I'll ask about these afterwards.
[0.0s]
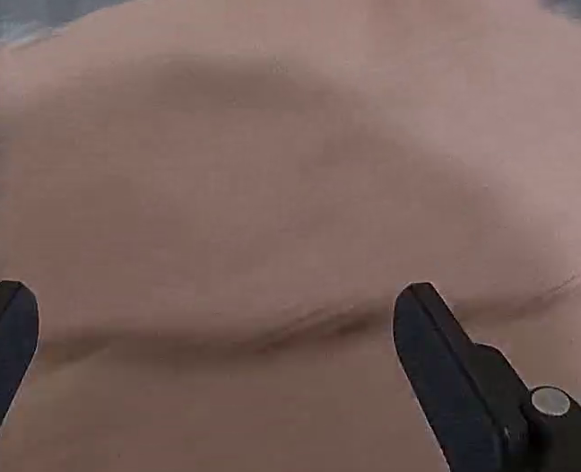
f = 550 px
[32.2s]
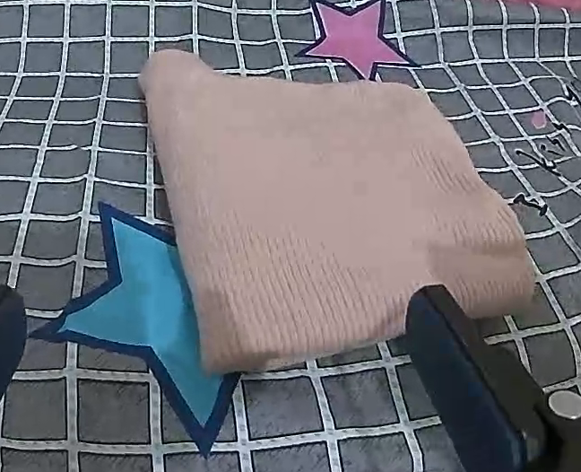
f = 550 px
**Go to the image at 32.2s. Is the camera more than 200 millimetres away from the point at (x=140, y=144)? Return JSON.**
{"answer": true}

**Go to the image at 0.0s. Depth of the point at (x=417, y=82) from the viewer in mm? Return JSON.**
{"answer_mm": 261}

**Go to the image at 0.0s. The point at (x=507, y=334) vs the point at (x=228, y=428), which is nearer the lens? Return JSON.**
{"answer": "point at (x=228, y=428)"}

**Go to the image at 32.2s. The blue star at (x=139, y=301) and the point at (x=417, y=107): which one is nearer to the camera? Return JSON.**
{"answer": "blue star at (x=139, y=301)"}

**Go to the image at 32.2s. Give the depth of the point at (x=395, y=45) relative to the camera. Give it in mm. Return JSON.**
{"answer_mm": 539}

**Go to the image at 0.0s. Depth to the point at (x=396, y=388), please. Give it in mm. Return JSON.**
{"answer_mm": 168}

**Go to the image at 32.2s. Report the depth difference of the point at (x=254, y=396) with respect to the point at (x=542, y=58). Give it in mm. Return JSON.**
{"answer_mm": -285}

